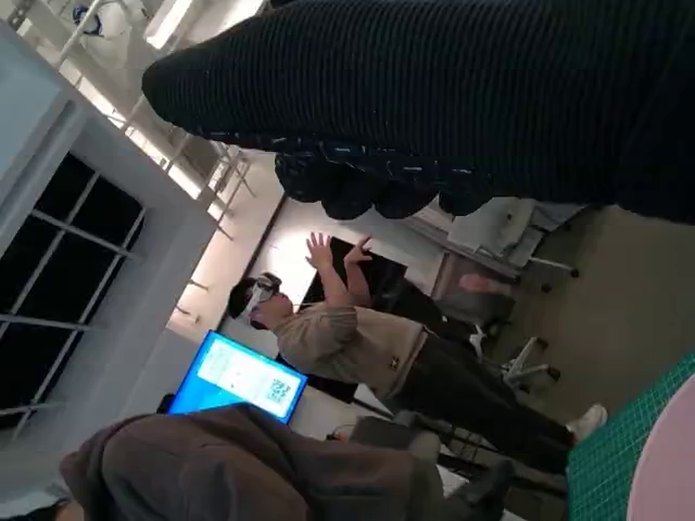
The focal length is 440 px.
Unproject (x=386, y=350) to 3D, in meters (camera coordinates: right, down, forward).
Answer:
(0.112, 0.258, 1.236)

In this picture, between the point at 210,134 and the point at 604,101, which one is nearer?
the point at 604,101

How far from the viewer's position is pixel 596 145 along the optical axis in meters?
0.063

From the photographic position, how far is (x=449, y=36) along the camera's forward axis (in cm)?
6.9

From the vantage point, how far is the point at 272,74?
8.2 centimetres

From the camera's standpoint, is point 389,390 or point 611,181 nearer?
point 611,181

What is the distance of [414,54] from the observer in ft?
0.232

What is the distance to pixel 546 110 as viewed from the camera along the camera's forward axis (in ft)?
0.209

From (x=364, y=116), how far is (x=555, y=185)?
34mm

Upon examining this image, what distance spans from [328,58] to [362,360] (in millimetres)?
1210

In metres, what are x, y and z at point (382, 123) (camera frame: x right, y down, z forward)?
(0.006, -0.024, 0.076)

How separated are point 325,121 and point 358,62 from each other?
1.2cm

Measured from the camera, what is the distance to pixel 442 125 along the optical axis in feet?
0.236

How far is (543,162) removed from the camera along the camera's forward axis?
6.7 centimetres

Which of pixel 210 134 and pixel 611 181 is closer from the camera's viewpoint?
pixel 611 181

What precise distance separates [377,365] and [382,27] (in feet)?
3.955

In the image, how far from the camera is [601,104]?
60mm

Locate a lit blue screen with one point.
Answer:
(240, 380)
